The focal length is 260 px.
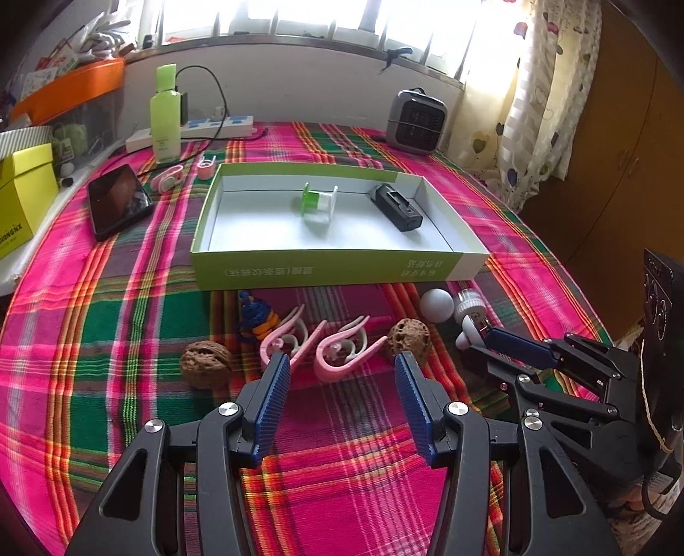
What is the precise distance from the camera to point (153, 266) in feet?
0.569

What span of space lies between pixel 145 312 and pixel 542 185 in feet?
4.071

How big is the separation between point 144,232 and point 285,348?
18.4 centimetres

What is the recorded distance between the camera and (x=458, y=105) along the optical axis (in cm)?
61.6

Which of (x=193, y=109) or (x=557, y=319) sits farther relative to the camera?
(x=193, y=109)

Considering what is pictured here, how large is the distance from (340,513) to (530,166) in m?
1.094

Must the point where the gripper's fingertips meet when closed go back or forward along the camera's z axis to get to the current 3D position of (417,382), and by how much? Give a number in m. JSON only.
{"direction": "back", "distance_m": 0.040}

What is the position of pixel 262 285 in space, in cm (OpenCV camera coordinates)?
(-5.5, -0.4, 17.5)

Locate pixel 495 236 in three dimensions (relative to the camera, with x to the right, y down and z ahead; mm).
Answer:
(211, -74, 312)

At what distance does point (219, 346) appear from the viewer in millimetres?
128

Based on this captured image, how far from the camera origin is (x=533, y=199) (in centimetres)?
84.1

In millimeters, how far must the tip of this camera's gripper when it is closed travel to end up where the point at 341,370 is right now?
10

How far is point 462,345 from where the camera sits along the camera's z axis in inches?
6.49

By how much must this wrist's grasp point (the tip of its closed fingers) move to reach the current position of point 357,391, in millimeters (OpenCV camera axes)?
(10, 24, 16)

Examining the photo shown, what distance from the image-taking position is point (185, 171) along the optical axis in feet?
0.915

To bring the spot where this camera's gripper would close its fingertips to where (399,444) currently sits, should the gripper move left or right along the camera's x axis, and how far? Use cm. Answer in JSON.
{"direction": "right", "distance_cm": 3.3}

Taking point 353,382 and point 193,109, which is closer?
point 353,382

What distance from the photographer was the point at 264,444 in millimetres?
72

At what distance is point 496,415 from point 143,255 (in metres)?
0.304

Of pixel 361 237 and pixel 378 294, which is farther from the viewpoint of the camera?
pixel 361 237

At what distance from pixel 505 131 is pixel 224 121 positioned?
66.7cm

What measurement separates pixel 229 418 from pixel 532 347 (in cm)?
18.0

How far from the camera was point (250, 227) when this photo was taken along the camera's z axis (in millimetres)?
221

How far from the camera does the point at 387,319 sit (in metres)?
0.186

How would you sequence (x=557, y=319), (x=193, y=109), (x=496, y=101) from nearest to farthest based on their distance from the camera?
1. (x=557, y=319)
2. (x=193, y=109)
3. (x=496, y=101)

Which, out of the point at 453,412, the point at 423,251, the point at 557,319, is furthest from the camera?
the point at 557,319

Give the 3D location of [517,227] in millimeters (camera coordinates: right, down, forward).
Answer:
(294, -105, 360)
